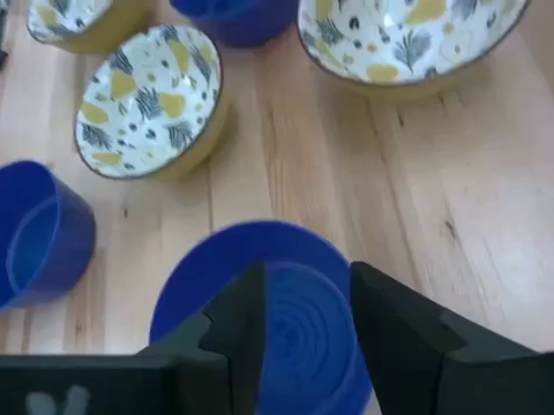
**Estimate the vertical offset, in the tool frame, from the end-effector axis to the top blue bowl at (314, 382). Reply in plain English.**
The gripper's vertical error to the top blue bowl at (314, 382), expressed in its own frame, is 10.6cm down.

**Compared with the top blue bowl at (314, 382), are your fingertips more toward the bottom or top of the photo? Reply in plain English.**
The fingertips are nearer the top of the photo than the top blue bowl at (314, 382).

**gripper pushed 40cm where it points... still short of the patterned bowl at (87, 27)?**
no

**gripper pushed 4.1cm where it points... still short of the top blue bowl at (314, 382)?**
yes

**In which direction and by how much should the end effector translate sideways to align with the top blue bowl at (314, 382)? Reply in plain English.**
The left/right displacement of the top blue bowl at (314, 382) relative to the tool tip is 1.3cm to the right.

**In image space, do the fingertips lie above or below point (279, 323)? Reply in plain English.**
In the picture, the fingertips are above point (279, 323).

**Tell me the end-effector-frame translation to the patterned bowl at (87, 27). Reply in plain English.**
In gripper coordinates, the offset from the fingertips to the patterned bowl at (87, 27) is 16.2cm to the left, 8.8cm up and 24.0cm forward.

